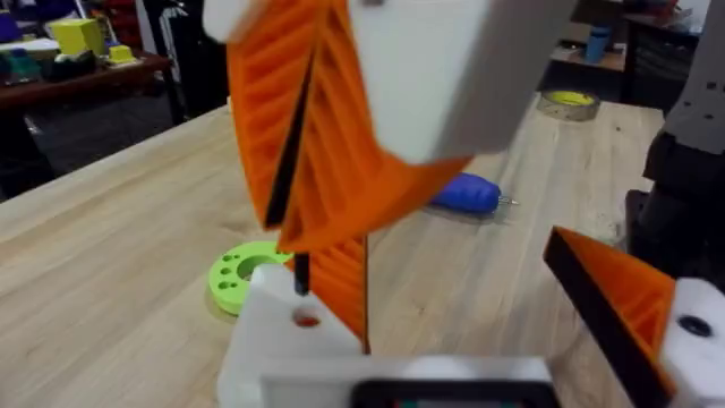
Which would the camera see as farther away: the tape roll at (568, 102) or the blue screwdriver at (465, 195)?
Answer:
The tape roll.
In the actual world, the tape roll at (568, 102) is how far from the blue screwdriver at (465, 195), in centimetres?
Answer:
42.3 cm.
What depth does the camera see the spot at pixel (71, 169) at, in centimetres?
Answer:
240.0 cm.
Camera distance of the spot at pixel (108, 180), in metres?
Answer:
0.566 m.
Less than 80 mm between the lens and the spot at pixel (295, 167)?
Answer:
Nope.
